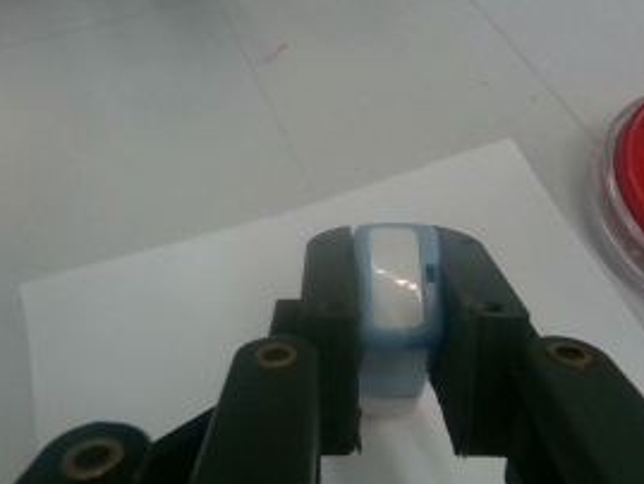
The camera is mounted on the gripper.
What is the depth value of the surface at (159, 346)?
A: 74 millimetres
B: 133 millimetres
B
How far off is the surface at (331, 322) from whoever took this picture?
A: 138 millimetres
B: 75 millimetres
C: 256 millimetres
B
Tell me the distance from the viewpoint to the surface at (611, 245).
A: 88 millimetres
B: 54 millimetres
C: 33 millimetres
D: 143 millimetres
D
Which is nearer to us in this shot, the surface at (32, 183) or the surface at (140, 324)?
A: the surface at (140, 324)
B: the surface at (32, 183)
A
